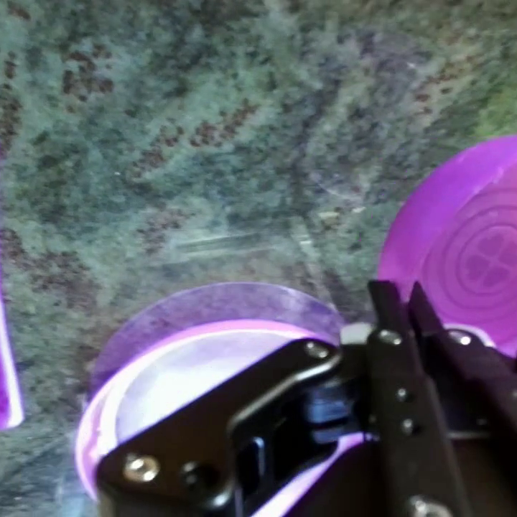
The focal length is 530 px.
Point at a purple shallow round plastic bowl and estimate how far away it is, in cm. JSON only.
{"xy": [217, 325], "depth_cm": 28.7}
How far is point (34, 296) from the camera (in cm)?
27.1
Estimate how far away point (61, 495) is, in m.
0.345
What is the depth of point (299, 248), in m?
0.284
